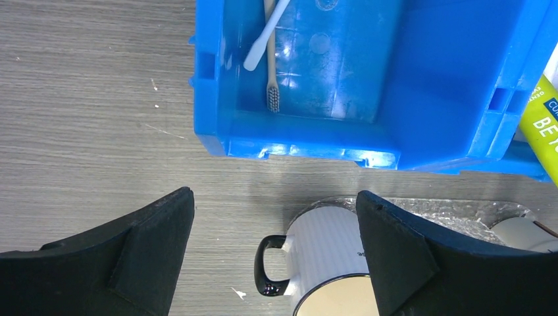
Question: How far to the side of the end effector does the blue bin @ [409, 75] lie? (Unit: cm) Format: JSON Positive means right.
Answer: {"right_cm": 9.8}

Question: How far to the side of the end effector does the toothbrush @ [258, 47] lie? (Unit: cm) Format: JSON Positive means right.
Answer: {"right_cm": -1.2}

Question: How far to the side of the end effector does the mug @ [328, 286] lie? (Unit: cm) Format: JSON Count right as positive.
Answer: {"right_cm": 3.7}

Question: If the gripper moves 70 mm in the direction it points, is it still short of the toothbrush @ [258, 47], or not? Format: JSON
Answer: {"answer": true}

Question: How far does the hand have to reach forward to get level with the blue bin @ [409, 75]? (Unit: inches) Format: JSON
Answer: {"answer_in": 3.8}

